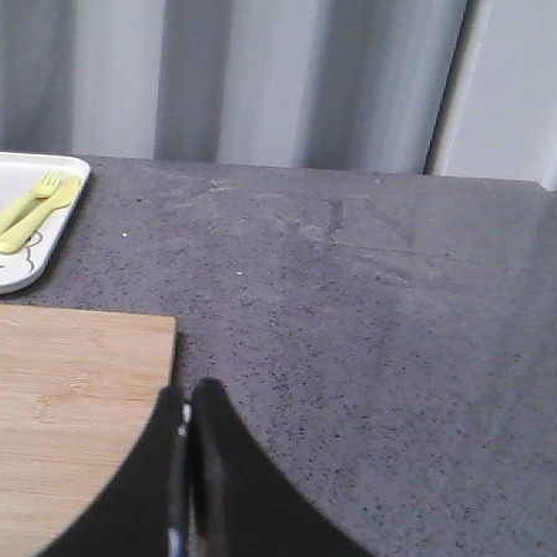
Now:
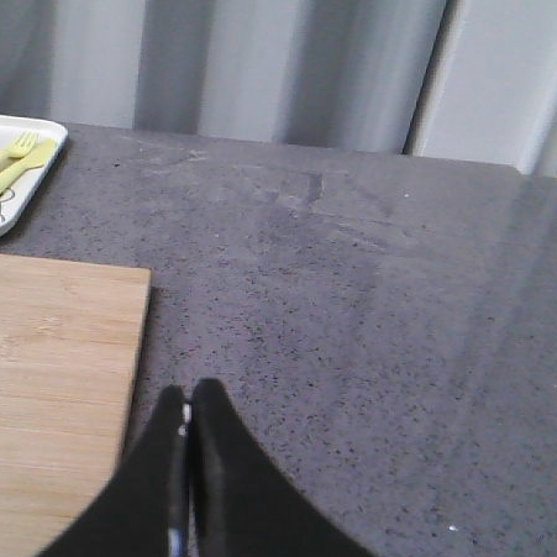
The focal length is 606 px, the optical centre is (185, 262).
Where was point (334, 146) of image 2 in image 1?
[354, 168]
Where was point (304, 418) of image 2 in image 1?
[331, 472]
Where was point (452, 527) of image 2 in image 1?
out of view
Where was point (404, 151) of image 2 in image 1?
[425, 170]
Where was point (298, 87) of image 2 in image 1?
[316, 111]
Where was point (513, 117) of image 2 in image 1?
[536, 134]
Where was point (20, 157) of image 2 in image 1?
[46, 197]
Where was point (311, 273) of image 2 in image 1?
[335, 311]
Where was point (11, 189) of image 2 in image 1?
[39, 232]
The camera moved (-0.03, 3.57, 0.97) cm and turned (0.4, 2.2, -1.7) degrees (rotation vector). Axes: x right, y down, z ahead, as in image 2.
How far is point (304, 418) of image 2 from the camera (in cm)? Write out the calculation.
Same point in image 1: (331, 472)
Lens distortion: small
Corrected for the turn = (331, 472) rotated by (-0.4, -2.2, 1.7) degrees = (301, 479)
Shift in y = 479 - 418 = 61 px
Pixels from centre = 479 - 262 = 217 px
Depth = (focal length · move down - pixels from centre · move ahead) / shift = (606 · 3.57 - 217 · 0.97) / 61 = (2163.42 - 210.49) / 61 = 1952.93 / 61 = 32.0 cm
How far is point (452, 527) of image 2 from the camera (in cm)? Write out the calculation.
Same point in image 1: out of view, so can't triangulate
Depth by eye ≈ 27.6 cm
